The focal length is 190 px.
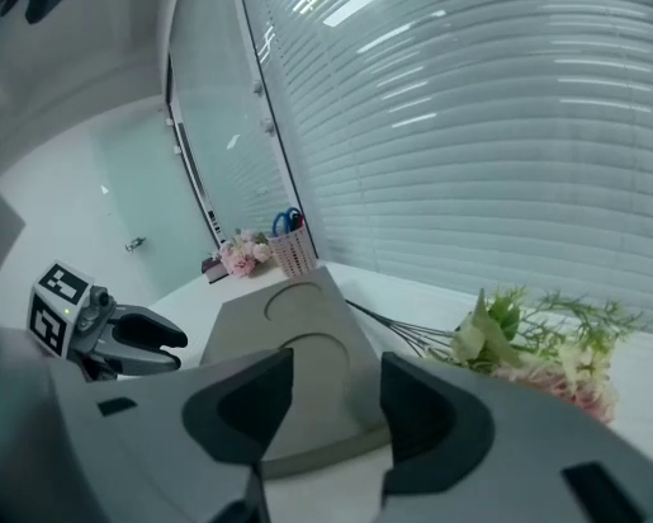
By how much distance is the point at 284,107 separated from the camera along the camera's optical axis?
338 mm

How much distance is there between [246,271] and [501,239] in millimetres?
501

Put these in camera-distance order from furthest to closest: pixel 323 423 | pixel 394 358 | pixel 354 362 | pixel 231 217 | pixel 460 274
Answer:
1. pixel 231 217
2. pixel 460 274
3. pixel 354 362
4. pixel 323 423
5. pixel 394 358

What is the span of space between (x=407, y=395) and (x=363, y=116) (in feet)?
1.09

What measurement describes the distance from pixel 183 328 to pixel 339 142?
0.49 m

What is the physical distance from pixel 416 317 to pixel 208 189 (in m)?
1.30

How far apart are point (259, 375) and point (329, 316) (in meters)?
0.14

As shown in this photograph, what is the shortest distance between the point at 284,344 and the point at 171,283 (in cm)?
213.5

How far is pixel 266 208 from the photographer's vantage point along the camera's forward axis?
597mm

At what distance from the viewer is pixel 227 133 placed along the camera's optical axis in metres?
0.56

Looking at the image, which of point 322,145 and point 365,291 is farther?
point 322,145

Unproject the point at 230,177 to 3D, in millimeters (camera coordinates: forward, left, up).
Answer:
(717, 407, 349)

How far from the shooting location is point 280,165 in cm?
39.8

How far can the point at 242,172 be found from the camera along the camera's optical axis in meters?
0.60

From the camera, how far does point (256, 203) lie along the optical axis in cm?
63.7

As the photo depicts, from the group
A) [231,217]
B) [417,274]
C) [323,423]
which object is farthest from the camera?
[231,217]

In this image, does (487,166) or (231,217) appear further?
(231,217)

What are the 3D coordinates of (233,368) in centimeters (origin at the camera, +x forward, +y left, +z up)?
(6.7, 3.7, -4.3)

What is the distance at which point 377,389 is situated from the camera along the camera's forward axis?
120 millimetres

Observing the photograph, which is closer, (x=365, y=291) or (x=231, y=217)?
(x=365, y=291)

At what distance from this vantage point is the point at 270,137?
0.37 m

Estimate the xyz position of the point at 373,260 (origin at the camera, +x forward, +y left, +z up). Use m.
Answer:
(0.381, -0.096, 0.001)

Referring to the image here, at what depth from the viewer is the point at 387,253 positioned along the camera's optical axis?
0.34 metres
